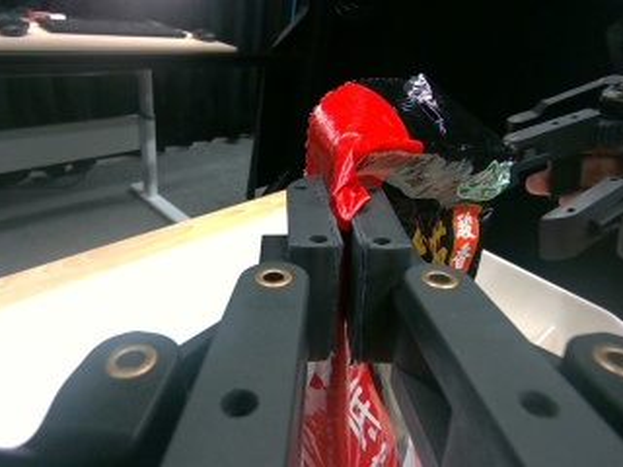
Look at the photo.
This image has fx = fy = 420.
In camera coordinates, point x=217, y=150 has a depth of 103 inches.
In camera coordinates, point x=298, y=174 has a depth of 62 inches.
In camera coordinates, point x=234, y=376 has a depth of 2 inches.
